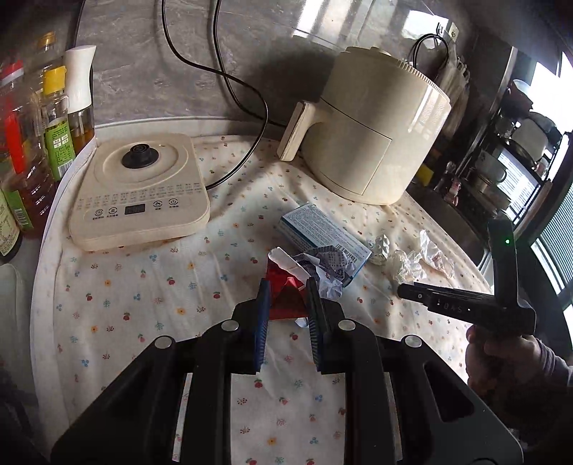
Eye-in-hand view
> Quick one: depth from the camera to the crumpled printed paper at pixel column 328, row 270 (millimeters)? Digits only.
185
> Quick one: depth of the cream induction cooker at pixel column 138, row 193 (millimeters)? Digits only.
208
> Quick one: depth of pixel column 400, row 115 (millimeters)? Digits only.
256
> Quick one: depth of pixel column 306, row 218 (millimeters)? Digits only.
259
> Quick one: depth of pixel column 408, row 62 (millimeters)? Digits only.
414
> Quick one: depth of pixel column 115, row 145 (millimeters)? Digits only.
255
